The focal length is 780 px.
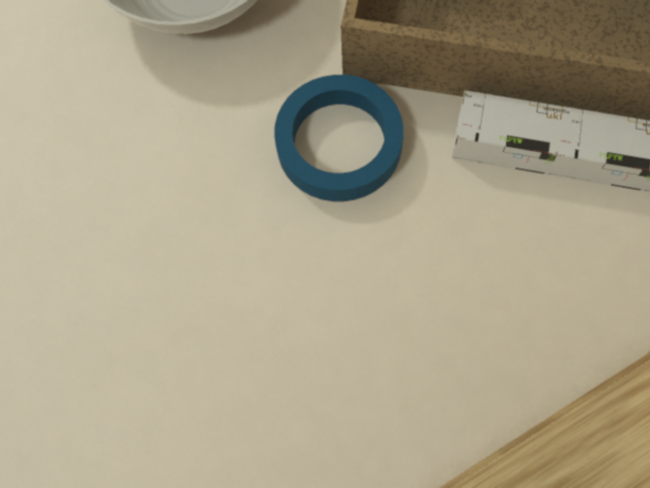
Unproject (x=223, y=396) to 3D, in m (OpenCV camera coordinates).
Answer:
(-0.076, 0.115, 0.590)

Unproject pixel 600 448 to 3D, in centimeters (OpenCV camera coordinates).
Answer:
(11.6, 8.6, 32.7)

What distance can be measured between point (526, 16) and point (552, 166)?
0.154 m

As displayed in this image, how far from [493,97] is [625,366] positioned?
0.764 ft

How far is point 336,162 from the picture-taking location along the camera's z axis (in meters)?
0.653

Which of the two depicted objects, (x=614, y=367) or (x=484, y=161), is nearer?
(x=614, y=367)

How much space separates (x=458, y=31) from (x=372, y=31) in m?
0.116

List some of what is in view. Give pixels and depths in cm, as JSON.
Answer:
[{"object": "box", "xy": [575, 143], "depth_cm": 60.9}]

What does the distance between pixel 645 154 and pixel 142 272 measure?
0.407 meters

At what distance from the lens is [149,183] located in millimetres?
653

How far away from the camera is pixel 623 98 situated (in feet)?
2.043

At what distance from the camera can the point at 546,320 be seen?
599 millimetres

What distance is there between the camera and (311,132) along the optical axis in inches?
26.11

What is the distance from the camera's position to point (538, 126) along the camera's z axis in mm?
615

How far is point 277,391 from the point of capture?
0.589m

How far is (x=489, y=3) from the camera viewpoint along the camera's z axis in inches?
27.43

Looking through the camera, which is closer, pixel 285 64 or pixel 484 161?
pixel 484 161
